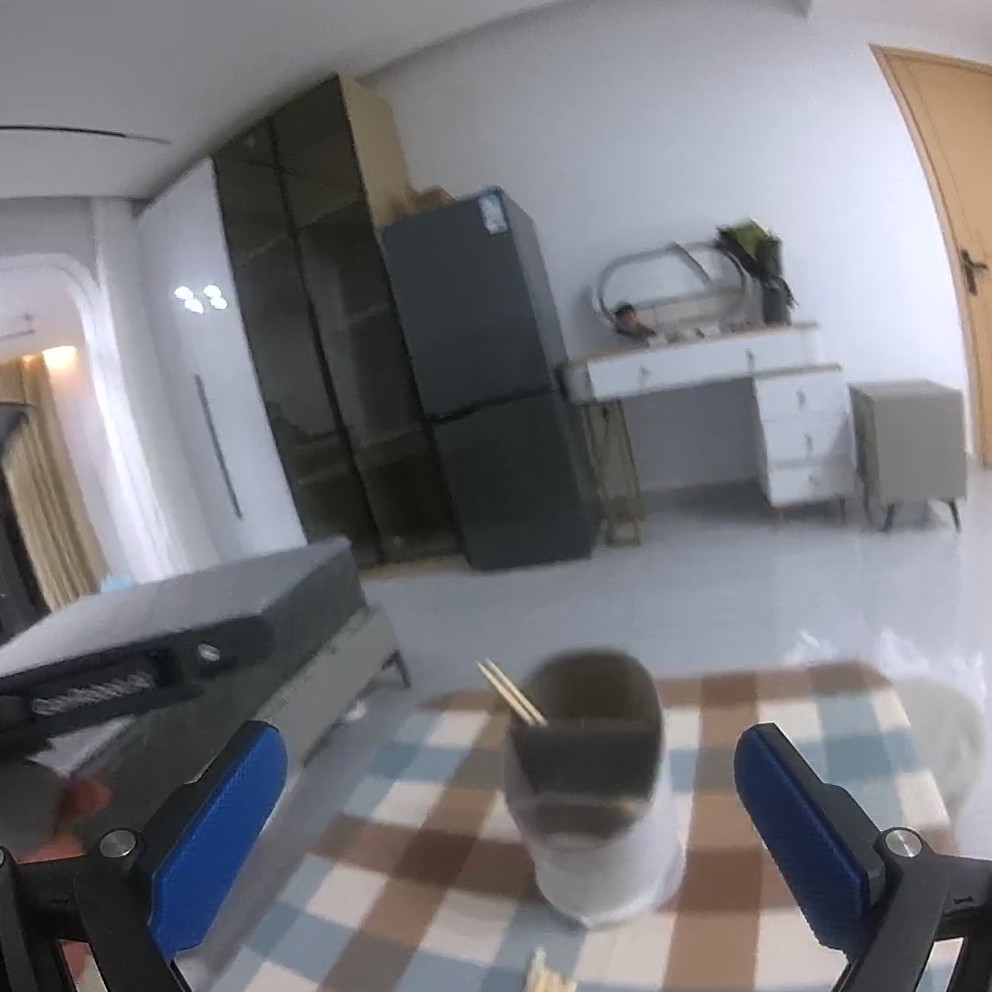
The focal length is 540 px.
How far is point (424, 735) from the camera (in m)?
0.620
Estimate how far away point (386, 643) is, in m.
1.347
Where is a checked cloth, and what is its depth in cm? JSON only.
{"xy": [379, 978], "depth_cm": 31.5}
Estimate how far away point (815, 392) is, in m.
1.589
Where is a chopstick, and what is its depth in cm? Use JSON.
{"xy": [510, 694], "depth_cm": 36.6}
